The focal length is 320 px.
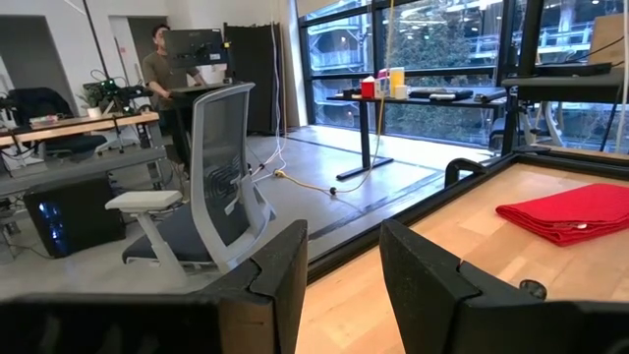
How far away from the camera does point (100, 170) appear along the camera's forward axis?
2.287 m

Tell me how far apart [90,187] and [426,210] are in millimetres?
2465

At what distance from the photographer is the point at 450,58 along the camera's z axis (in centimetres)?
315.5

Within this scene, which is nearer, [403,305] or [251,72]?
[403,305]

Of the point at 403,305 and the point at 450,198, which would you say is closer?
the point at 403,305

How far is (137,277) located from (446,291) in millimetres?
2158

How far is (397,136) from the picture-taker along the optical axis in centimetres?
393.8

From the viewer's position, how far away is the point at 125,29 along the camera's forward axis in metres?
4.559

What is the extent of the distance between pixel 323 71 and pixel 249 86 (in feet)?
11.512

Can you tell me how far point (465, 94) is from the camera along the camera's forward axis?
6.583ft

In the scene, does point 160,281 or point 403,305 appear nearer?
point 403,305

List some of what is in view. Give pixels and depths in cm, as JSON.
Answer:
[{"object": "red cloth", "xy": [565, 211], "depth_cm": 45.7}]

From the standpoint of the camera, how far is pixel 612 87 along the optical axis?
81.1 centimetres

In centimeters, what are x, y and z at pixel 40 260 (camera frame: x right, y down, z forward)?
(-188.6, 54.3, 214.6)

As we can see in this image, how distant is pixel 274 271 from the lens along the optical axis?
0.069 m

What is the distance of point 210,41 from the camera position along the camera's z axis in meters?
2.868

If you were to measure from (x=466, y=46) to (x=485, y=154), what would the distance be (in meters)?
1.051

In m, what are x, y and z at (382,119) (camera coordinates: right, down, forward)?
(0.823, -0.766, 4.002)
